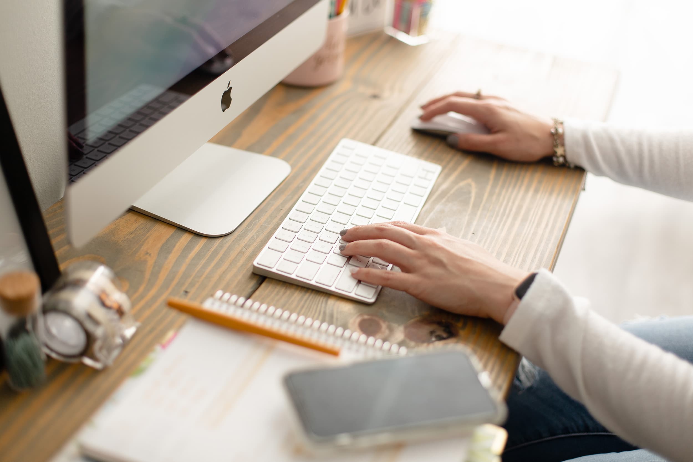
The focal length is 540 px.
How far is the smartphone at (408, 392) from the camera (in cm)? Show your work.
Edge pixels: (296, 415), (491, 385)
Actual size parallel to the image plane ≈ 15.8 cm
Size in pixels = sqrt((491 - 296)^2 + (415 - 385)^2) = 197 px
Distance from the camera = focal length * actual size / size in pixels = 540 * 15.8 / 197 = 43.3 cm
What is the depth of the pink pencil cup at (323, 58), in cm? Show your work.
Edge pixels: (346, 11), (290, 84)
Actual size parallel to the image plane ≈ 18.0 cm
Size in pixels = sqrt((346 - 290)^2 + (84 - 11)^2) = 92 px
Distance from the camera = focal length * actual size / size in pixels = 540 * 18.0 / 92 = 105.7 cm
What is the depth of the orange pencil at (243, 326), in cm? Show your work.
Edge pixels: (167, 301), (337, 354)
Actual size parallel to the image plane ≈ 16.9 cm
Size in pixels = sqrt((337 - 167)^2 + (354 - 301)^2) = 178 px
Distance from the camera = focal length * actual size / size in pixels = 540 * 16.9 / 178 = 51.3 cm
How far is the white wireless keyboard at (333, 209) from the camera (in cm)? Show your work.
Edge pixels: (380, 147), (309, 288)
Actual size parallel to the image plane ≈ 21.9 cm
Size in pixels = sqrt((380 - 309)^2 + (288 - 147)^2) = 158 px
Distance from the camera = focal length * actual size / size in pixels = 540 * 21.9 / 158 = 74.8 cm
